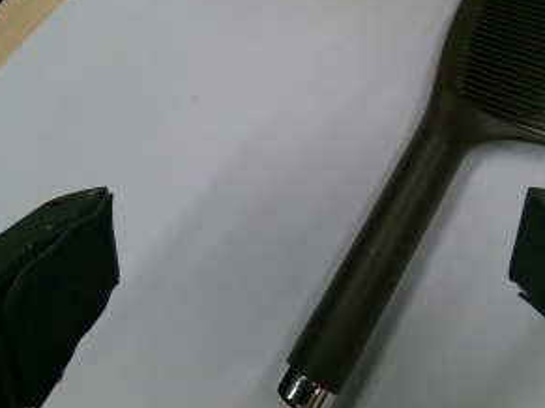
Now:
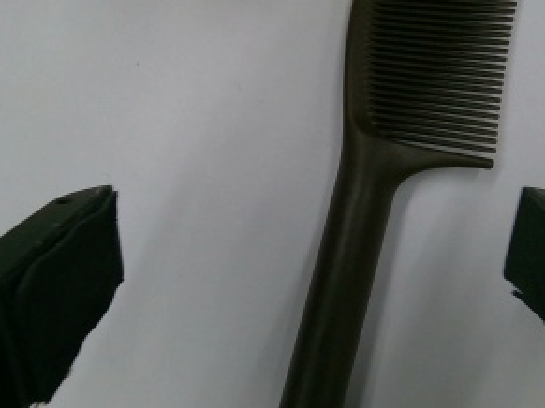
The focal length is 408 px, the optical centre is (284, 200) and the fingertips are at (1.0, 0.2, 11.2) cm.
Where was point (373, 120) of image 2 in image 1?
[462, 84]
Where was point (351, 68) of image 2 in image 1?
[451, 39]
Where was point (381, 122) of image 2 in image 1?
[468, 87]
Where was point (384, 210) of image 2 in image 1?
[449, 173]
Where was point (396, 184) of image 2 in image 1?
[468, 147]
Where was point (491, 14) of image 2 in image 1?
out of view
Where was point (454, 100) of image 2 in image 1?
[540, 82]
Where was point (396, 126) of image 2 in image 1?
[481, 93]
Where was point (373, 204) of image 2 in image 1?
[444, 158]
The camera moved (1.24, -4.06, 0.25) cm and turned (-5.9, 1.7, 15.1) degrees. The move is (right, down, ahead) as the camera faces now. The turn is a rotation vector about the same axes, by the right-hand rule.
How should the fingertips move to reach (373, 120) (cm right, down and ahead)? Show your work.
Same point in image 1: (462, 84)
Lens distortion: small
Corrected for the turn = (462, 84) rotated by (5.9, -1.7, -15.1) degrees = (412, -4)
Disparity in y = -4 − 120 = -124 px
Pixels from centre = -4 − 200 = -204 px
Depth = (focal length × move down − pixels from centre × move ahead) ÷ disparity = (408 × (-4.06) − (-204) × 0.25) ÷ (-124) = (-1656.48 − (-51)) ÷ (-124) = -1605.48 ÷ (-124) = 12.9 cm
Right of the camera = (x − centre x) × depth ÷ focal length = (373 − 284) × 12.9 ÷ 408 = 2.8 cm
Down from the camera = (y − centre y) × depth ÷ focal length = (120 − 200) × 12.9 ÷ 408 = -2.5 cm
From the fingertips = (right, down, depth) − fingertips = (2.8, -2.5, 12.9) − (1.0, 0.2, 11.2) = (1.8, -2.7, 1.7) cm
Would the fingertips close on that exact spot? no
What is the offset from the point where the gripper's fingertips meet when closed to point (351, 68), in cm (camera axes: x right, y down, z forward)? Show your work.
Same point in image 1: (451, 39)
Lens distortion: small
Corrected for the turn = (451, 39) rotated by (5.9, -1.7, -15.1) degrees = (390, -48)
Disparity in y = -48 − 68 = -116 px
Pixels from centre = -48 − 200 = -248 px
Depth = (focal length × move down − pixels from centre × move ahead) ÷ disparity = (408 × (-4.06) − (-248) × 0.25) ÷ (-116) = (-1656.48 − (-62)) ÷ (-116) = -1594.48 ÷ (-116) = 13.7 cm
Right of the camera = (x − centre x) × depth ÷ focal length = (351 − 284) × 13.7 ÷ 408 = 2.2 cm
Down from the camera = (y − centre y) × depth ÷ focal length = (68 − 200) × 13.7 ÷ 408 = -4.4 cm
From the fingertips = (right, down, depth) − fingertips = (2.2, -4.4, 13.7) − (1.0, 0.2, 11.2) = (1.2, -4.6, 2.5) cm
Would the fingertips close on that exact spot? no
